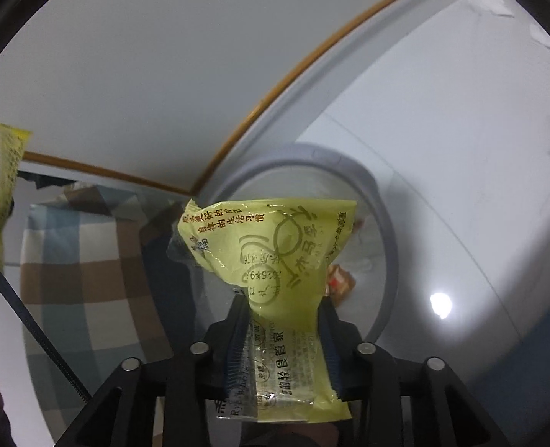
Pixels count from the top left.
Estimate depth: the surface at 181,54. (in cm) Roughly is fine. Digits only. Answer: 24
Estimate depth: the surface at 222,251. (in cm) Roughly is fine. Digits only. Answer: 12
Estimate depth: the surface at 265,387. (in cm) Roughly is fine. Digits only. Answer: 9
